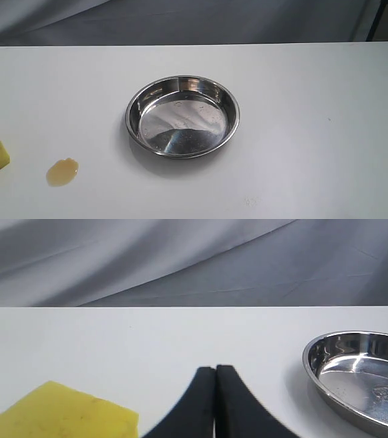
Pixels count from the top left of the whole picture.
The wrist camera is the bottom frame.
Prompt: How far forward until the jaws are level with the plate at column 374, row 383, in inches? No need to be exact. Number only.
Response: 11

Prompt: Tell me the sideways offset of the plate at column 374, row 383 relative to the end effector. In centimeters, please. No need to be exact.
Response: right: 22

